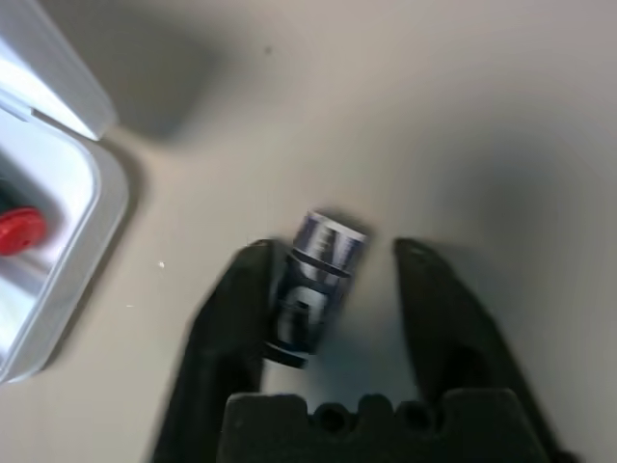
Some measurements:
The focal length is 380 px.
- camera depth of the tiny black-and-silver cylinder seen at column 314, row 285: 4.4 inches
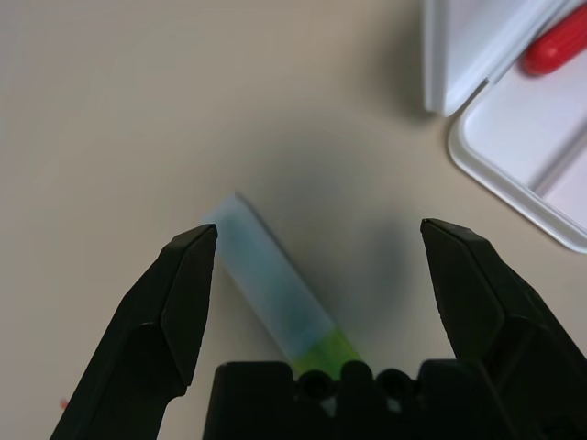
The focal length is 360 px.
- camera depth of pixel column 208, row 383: 6.4 inches
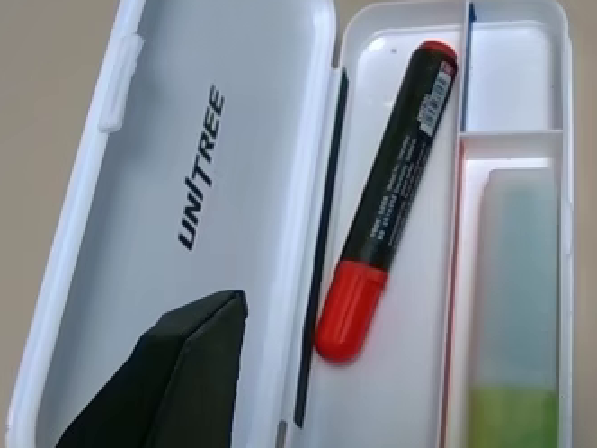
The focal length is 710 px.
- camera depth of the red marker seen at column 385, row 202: 9.6 inches
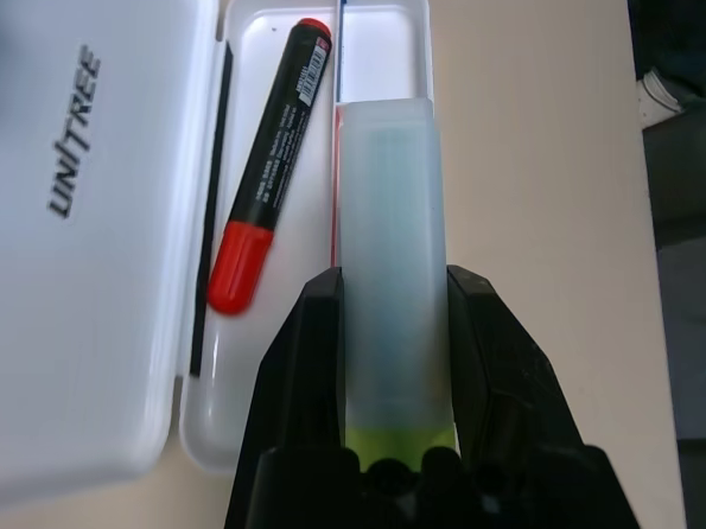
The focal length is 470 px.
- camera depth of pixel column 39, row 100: 4.9 inches
